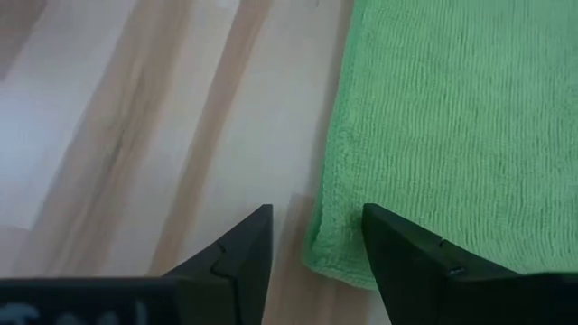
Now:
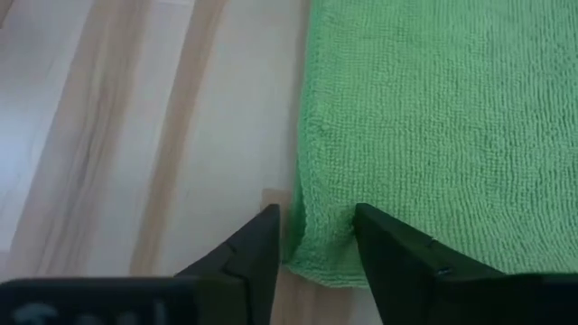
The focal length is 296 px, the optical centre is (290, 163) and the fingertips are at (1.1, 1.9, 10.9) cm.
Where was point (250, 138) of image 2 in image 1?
[282, 144]
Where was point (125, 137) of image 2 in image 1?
[159, 131]
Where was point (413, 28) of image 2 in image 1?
[441, 54]
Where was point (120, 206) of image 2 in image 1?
[148, 198]
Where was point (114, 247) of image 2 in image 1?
[137, 240]
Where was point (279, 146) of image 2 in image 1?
[309, 154]
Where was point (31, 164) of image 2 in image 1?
[61, 148]
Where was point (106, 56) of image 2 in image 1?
[146, 52]
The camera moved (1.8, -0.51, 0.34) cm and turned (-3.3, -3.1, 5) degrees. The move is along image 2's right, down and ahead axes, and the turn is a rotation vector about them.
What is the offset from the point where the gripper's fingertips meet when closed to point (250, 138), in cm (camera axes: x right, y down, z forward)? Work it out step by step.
In image 1: (282, 144)
Lens distortion: small
With the camera's turn undone = (282, 144) rotated by (3.3, 3.1, -5) degrees = (296, 127)
Disparity in x = 296 − 250 = 46 px
Pixels from centre = 296 − 290 = 6 px
Depth = (focal length × move right − pixels from centre × move ahead) / disparity = (296 × 1.8 − 6 × 0.34) / 46 = (532.8 − 2.04) / 46 = 530.76 / 46 = 11.5 cm
Right of the camera = (x − centre x) × depth / focal length = (250 − 290) × 11.5 / 296 = -1.6 cm
Down from the camera = (y − centre y) × depth / focal length = (138 − 163) × 11.5 / 296 = -1.0 cm
Offset = (right, down, depth) − fingertips = (-1.6, -1.0, 11.5) − (1.1, 1.9, 10.9) = (-2.7, -2.9, 0.6) cm
Between the fingers? no
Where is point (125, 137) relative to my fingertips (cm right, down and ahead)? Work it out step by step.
In image 1: (159, 131)
Lens distortion: small
With the camera's turn undone = (159, 131) rotated by (3.3, 3.1, -5) degrees = (174, 125)
Disparity in x = 174 − 125 = 49 px
Pixels from centre = 174 − 290 = -116 px
Depth = (focal length × move right − pixels from centre × move ahead) / disparity = (296 × 1.8 − (-116) × 0.34) / 49 = (532.8 − (-39.44)) / 49 = 572.24 / 49 = 11.7 cm
Right of the camera = (x − centre x) × depth / focal length = (125 − 290) × 11.7 / 296 = -6.5 cm
Down from the camera = (y − centre y) × depth / focal length = (137 − 163) × 11.7 / 296 = -1.0 cm
Offset = (right, down, depth) − fingertips = (-6.5, -1.0, 11.7) − (1.1, 1.9, 10.9) = (-7.6, -2.9, 0.8) cm
Between the fingers? no
